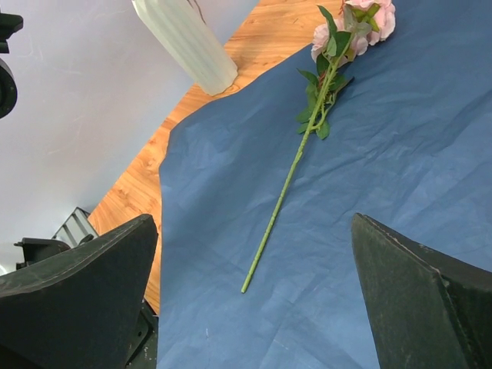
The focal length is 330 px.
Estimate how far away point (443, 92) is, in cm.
38.0
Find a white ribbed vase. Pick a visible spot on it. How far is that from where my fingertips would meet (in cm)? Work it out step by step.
Where the fingertips would meet: pixel (240, 222), depth ≈ 14.9 cm
White ribbed vase: pixel (172, 19), depth ≈ 52.9 cm
Forward = object depth − fingertip depth = 52.9 − 14.9 = 38.0 cm
Right of the fingertips ≈ -12.5 cm
Down from the fingertips ≈ -28.1 cm
Distance = √(forward² + right² + down²) = √(38.0² + (-12.5)² + (-28.1)²) = 48.9 cm
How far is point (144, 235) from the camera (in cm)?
13.4
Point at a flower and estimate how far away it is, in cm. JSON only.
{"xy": [385, 15], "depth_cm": 45.1}
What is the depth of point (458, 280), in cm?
7.4
